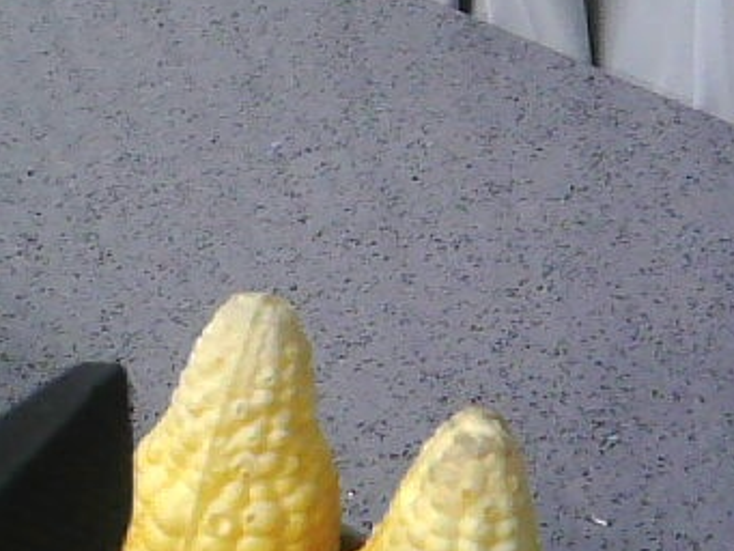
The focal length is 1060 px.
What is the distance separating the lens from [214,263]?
19.41 inches

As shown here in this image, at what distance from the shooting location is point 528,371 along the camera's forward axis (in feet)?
1.368

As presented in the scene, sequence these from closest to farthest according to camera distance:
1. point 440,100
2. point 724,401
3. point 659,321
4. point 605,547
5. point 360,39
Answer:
point 605,547
point 724,401
point 659,321
point 440,100
point 360,39

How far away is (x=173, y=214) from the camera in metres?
0.520

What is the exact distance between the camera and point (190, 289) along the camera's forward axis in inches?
19.11

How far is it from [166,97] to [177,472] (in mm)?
418

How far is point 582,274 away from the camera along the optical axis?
442mm

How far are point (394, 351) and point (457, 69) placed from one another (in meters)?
0.179

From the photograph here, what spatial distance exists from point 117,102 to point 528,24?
226mm

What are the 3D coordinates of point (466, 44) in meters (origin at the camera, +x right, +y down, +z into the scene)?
(0.053, -0.124, 0.558)

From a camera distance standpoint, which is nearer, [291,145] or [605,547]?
[605,547]

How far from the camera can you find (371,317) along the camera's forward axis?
17.78 inches

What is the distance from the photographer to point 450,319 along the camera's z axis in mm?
441

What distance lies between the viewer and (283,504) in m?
0.192

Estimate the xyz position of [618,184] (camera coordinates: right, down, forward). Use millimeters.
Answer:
(114, -41, 470)

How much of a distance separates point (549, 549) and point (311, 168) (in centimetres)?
22.8

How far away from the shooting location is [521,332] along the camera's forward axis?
43.0 cm

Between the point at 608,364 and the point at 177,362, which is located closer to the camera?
the point at 608,364

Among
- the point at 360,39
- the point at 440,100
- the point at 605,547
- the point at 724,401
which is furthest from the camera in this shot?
the point at 360,39

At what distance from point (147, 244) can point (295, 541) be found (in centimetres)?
33.5

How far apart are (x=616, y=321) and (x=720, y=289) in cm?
4.5

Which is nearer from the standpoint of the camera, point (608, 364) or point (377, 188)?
point (608, 364)

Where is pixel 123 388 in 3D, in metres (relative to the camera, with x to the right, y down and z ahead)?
(-0.025, 0.012, 0.117)
